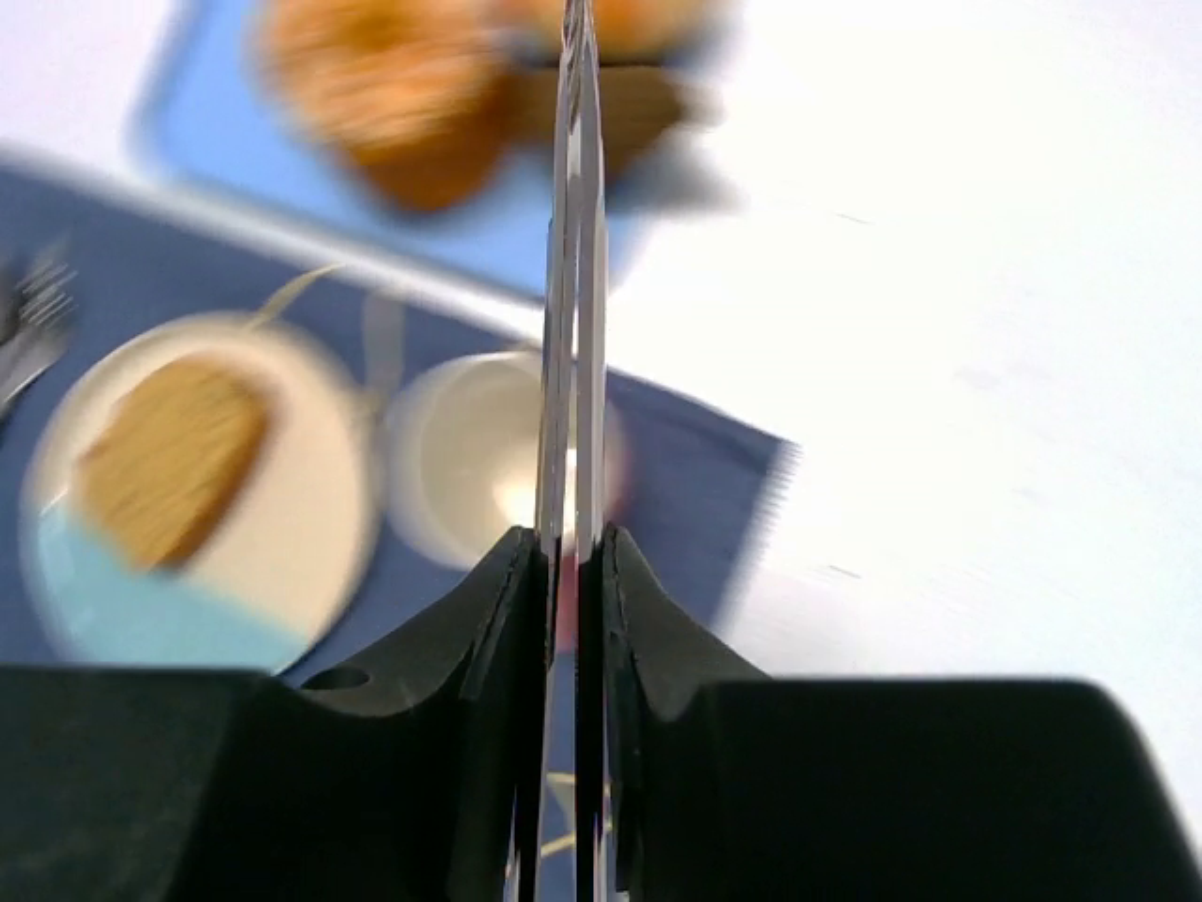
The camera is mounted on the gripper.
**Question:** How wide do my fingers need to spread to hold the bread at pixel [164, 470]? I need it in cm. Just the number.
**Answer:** 7.7

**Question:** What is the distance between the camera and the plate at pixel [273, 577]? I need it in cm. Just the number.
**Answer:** 38.6

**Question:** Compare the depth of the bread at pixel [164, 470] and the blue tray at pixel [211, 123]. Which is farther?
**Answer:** blue tray

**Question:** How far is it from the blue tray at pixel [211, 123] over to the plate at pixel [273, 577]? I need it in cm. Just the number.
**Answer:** 27.6

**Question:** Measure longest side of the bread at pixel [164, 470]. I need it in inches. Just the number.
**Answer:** 4.3

